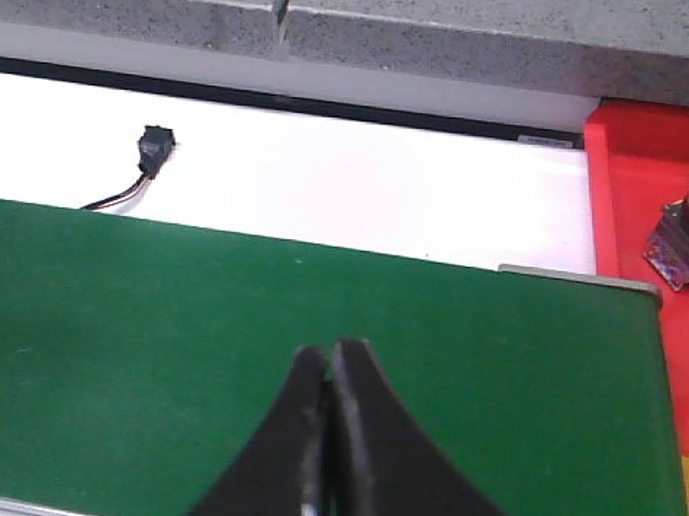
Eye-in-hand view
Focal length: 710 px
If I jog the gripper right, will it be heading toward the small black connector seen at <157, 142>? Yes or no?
No.
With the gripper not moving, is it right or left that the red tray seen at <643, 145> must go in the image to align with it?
Left.
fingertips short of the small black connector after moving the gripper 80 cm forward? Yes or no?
No.
